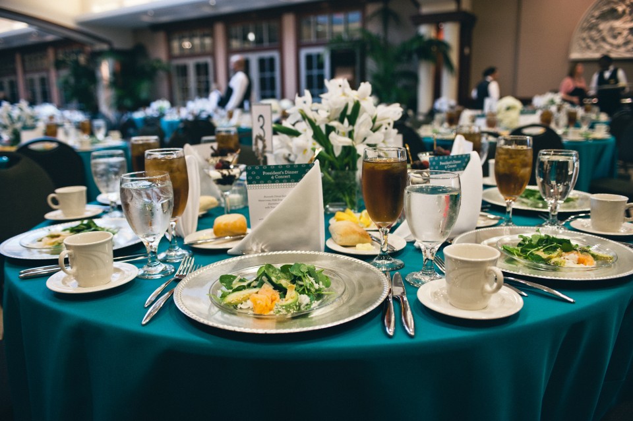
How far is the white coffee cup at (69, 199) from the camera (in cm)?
156.4
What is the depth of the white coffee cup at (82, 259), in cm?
94.0
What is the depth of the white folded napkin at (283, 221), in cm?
112.4
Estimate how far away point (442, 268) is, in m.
1.057
